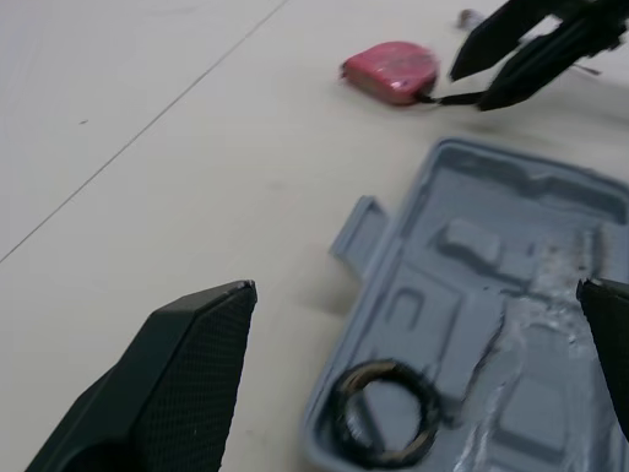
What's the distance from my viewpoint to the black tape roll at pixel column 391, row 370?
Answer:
Around 20.1 cm.
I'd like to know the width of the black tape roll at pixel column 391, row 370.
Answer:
Looks like 4.3 cm.
